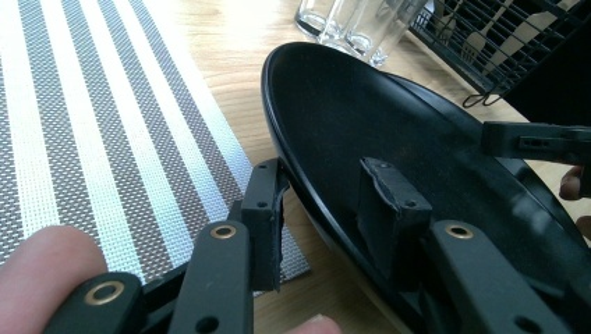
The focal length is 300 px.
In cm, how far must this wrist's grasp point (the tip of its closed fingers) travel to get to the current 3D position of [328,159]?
5.2

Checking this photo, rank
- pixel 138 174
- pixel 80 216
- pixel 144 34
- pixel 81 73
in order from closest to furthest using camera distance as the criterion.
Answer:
pixel 80 216 → pixel 138 174 → pixel 81 73 → pixel 144 34

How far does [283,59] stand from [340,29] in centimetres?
12.7

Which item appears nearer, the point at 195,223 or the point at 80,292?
the point at 80,292

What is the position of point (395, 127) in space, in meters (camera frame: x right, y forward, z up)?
(0.075, 0.228, 0.030)

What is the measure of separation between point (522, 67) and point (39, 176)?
48.6 cm

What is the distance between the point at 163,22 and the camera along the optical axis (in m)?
0.24

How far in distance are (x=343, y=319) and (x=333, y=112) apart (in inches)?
4.76

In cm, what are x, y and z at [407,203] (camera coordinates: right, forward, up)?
(2.9, 7.7, -0.9)

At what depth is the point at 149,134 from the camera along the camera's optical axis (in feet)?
0.55

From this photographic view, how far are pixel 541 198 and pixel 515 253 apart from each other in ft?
0.22

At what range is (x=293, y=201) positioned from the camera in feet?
0.58

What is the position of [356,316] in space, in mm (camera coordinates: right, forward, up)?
(30, 147, -73)

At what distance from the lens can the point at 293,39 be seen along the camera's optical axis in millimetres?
316

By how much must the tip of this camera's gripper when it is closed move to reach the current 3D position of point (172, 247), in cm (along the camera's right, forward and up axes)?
(-6.4, 1.9, -2.8)

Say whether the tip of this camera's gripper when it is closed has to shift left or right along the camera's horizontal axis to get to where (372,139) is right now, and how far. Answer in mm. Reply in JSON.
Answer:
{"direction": "right", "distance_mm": 43}

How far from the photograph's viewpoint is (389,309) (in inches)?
2.94

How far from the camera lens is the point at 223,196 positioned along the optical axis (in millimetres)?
160

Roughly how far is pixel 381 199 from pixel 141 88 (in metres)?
0.17

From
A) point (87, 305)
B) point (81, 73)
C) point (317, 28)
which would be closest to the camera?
point (87, 305)

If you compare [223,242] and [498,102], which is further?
[498,102]

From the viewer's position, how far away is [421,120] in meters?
0.24

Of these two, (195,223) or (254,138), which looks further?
(254,138)

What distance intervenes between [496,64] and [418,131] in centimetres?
24.5

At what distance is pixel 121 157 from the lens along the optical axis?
5.94 inches

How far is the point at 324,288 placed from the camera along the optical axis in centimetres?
15.0

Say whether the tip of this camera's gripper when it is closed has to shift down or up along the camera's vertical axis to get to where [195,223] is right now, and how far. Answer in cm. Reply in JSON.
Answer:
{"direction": "down", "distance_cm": 2.0}
